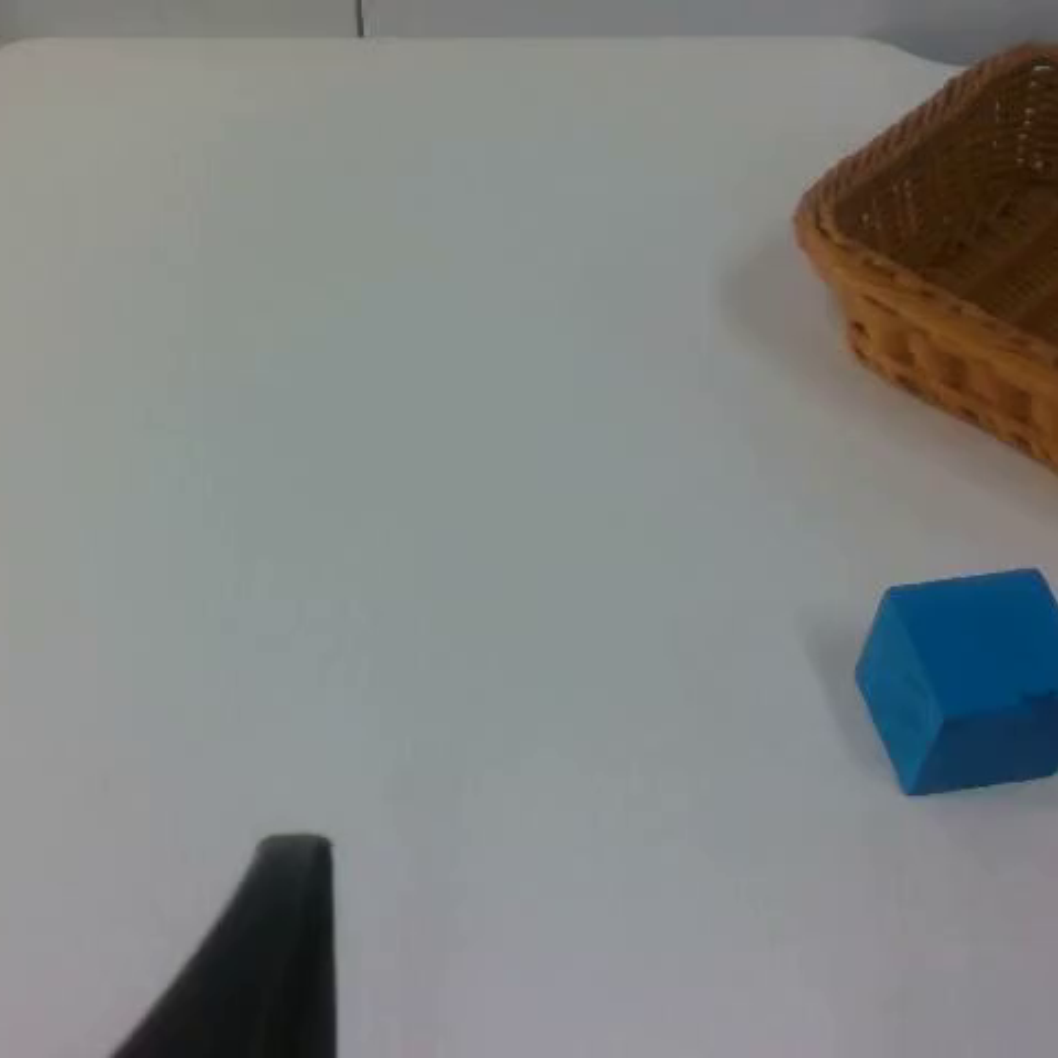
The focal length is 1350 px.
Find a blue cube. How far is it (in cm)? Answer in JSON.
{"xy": [962, 671], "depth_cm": 41.0}
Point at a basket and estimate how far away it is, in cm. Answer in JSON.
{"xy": [937, 230], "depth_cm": 58.8}
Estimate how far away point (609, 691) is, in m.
0.47
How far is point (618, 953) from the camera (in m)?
0.41
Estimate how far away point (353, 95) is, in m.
0.71
